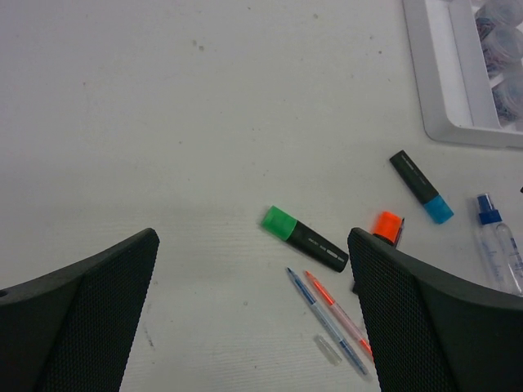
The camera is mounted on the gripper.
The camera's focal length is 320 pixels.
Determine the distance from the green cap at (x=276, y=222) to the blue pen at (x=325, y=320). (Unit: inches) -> 4.6
